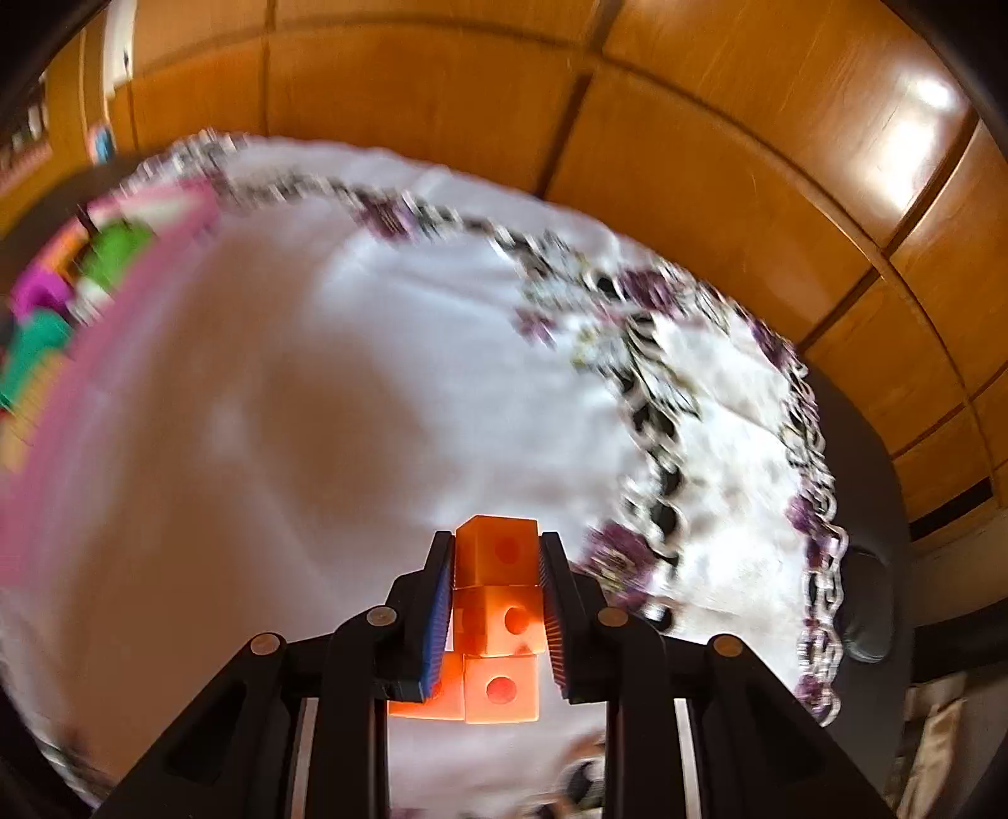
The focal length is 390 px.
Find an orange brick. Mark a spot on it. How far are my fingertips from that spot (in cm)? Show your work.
Where the fingertips would meet: pixel (498, 546), depth ≈ 12.9 cm
Orange brick: pixel (495, 550), depth ≈ 10.4 cm
Ahead = object depth − fingertip depth = 10.4 − 12.9 = -2.5 cm
Right of the fingertips ≈ -0.1 cm
Down from the fingertips ≈ -0.6 cm
Total distance = √(ahead² + right² + down²) = √((-2.5)² + (-0.1)² + (-0.6)²) = 2.6 cm
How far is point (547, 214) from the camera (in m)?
0.304
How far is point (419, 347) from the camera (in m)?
0.200
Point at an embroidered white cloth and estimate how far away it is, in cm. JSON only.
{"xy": [323, 394], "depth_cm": 17.3}
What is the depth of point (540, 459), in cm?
18.7
